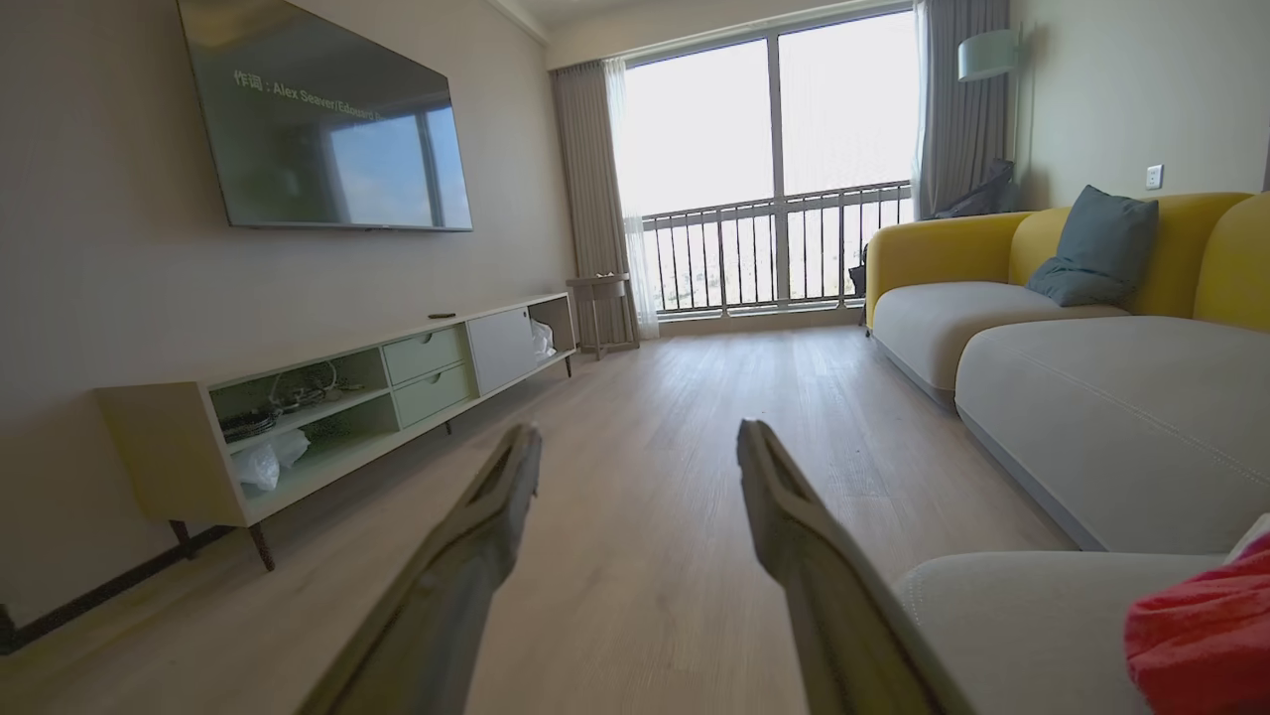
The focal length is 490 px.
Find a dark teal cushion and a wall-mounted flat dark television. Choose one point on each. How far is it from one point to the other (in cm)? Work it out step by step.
Dark teal cushion: pixel (1097, 243), depth ≈ 139.8 cm
Wall-mounted flat dark television: pixel (327, 119), depth ≈ 161.7 cm
Gap in the image plane ≈ 243.9 cm
Depth gap = 161.7 − 139.8 = 21.9 cm
Straight-line distance = √(gap in the image plane² + depth gap²) = √(243.9² + 21.9²) = 244.9 cm
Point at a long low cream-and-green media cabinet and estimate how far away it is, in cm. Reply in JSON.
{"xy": [397, 386], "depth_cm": 155.5}
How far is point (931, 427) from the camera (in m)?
1.553
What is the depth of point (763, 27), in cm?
309.0
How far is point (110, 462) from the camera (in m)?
1.116
